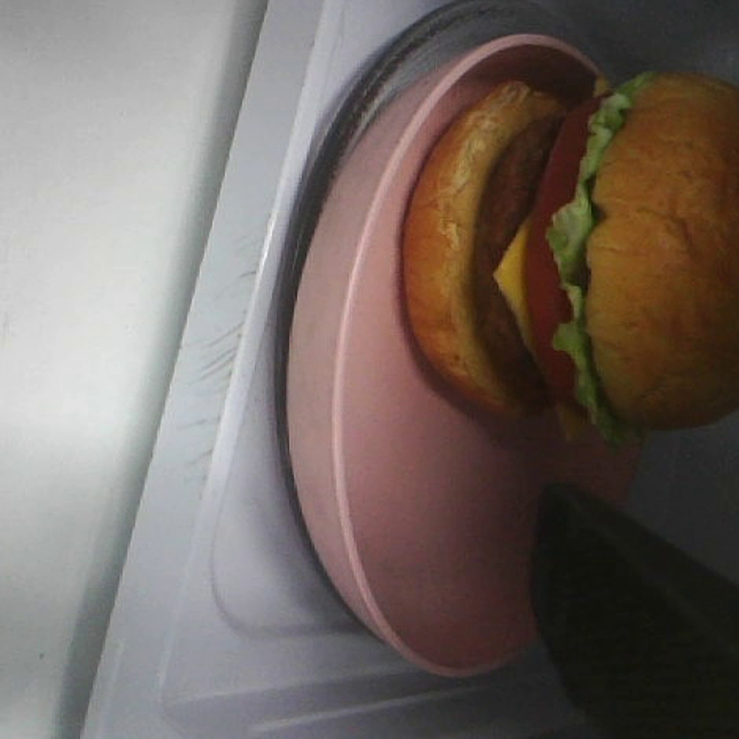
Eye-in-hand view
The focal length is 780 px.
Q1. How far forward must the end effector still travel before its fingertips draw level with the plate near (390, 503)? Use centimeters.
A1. 12.5 cm

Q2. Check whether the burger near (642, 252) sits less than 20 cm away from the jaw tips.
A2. Yep

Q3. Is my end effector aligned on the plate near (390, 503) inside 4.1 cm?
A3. Nope

